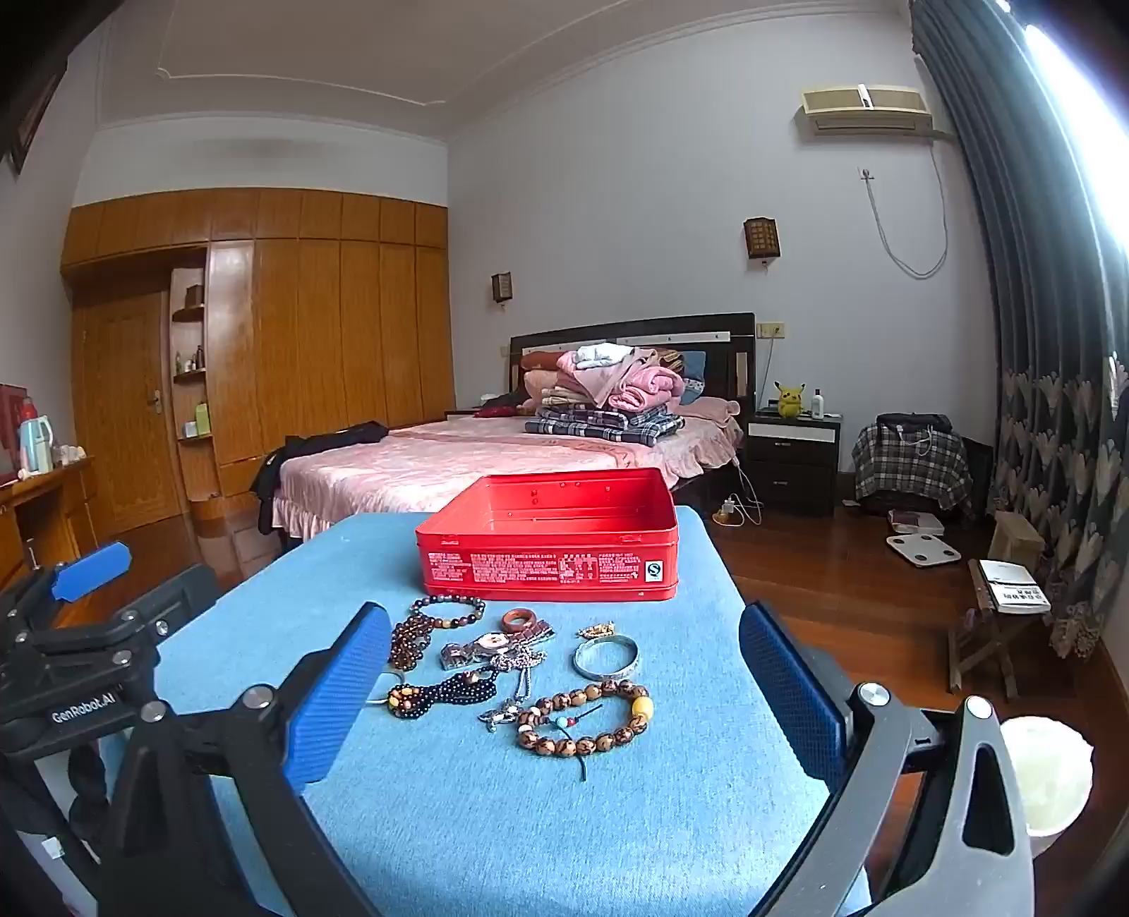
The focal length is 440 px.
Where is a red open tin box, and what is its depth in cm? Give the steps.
Pixel: (549, 547)
Edge pixels: (416, 538), (678, 534)
Span in the image = sqrt((678 - 416)**2 + (538 - 534)**2) = 262 px
Real span ~ 23.7 cm
Depth = focal length * real span / span in the image = 440 * 23.7 / 262 = 39.8 cm
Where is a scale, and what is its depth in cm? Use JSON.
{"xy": [924, 549], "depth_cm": 131.9}
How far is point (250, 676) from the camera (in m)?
0.257
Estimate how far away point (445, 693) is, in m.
0.257
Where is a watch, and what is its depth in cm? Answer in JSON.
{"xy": [485, 646], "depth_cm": 30.6}
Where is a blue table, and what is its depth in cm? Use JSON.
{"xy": [458, 812], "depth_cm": 16.7}
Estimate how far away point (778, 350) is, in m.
2.174
